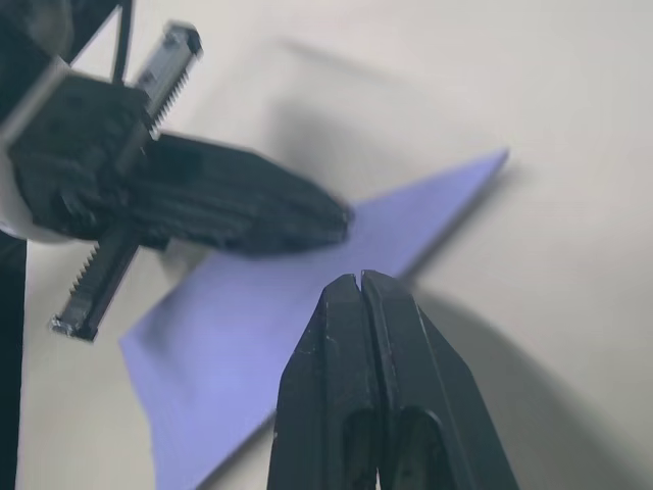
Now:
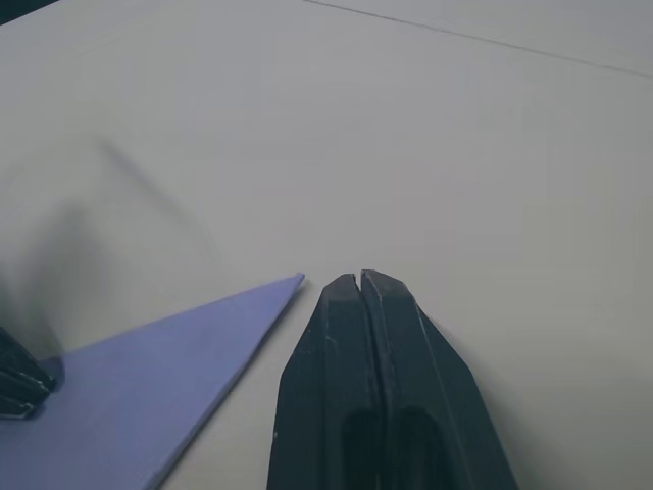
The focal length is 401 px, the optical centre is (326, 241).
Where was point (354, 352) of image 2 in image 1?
on the gripper
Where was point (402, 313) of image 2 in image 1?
on the gripper
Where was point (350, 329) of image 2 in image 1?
on the gripper
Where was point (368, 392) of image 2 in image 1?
on the gripper
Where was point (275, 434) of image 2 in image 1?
on the gripper
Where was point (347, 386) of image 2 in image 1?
on the gripper
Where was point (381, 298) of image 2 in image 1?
on the gripper
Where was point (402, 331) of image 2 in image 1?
on the gripper
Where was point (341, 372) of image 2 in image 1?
on the gripper
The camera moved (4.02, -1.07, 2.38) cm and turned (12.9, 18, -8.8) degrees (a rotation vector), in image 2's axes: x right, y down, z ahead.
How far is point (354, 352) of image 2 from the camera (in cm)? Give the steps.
Same point in image 1: it moves with the camera, so can't triangulate
Depth ≈ 6.6 cm
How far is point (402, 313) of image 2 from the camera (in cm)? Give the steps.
Same point in image 1: it moves with the camera, so can't triangulate
Depth ≈ 7.2 cm
